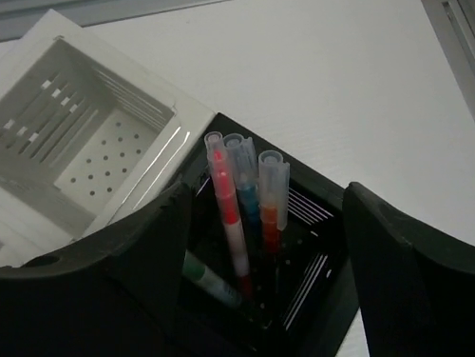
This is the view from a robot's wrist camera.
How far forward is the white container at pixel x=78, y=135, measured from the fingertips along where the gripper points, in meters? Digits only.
0.094

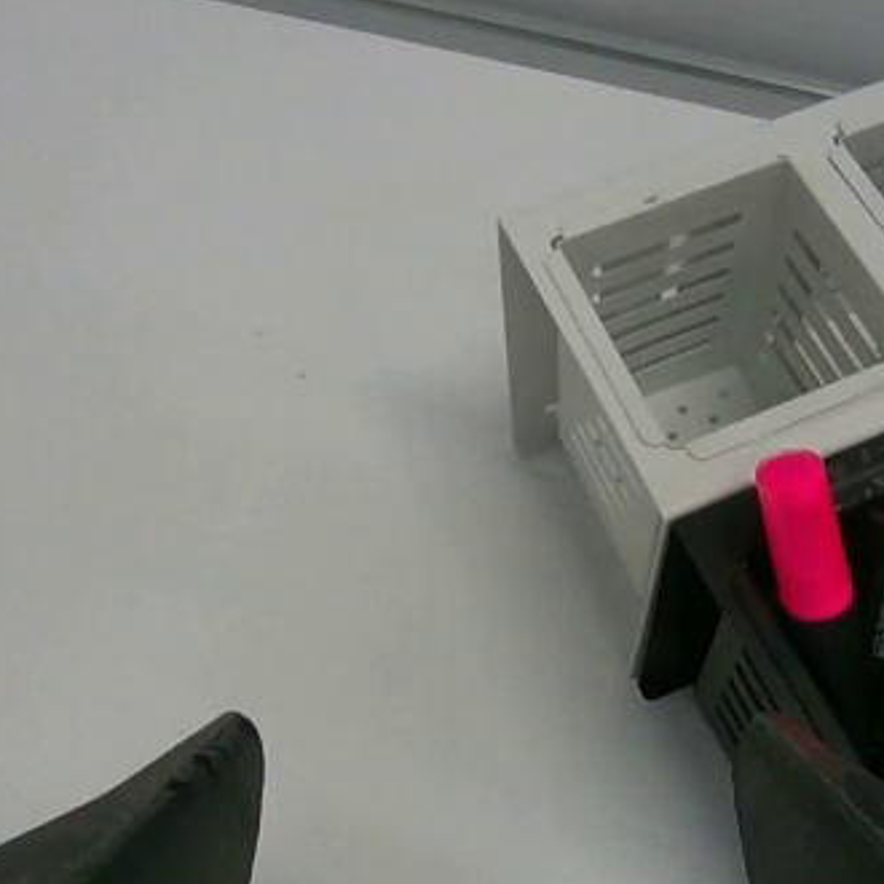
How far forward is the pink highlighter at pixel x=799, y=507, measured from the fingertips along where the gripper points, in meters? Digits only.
0.084

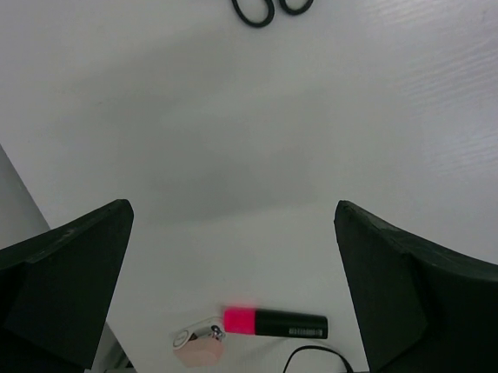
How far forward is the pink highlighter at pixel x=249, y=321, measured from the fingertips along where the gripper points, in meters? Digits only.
0.015

